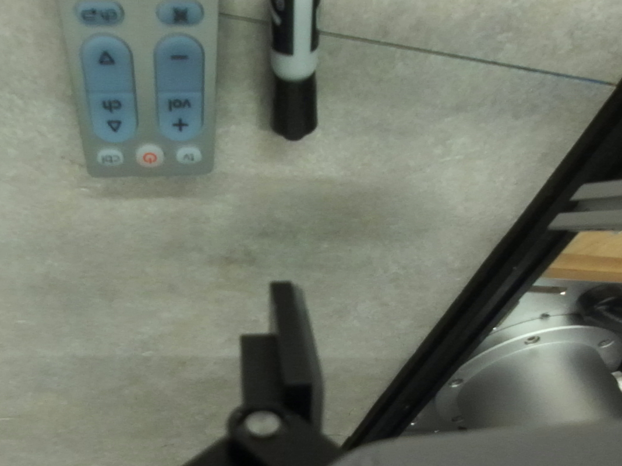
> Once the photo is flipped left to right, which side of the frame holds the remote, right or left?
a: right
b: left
a
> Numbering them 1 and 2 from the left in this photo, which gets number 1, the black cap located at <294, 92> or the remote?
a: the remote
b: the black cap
a
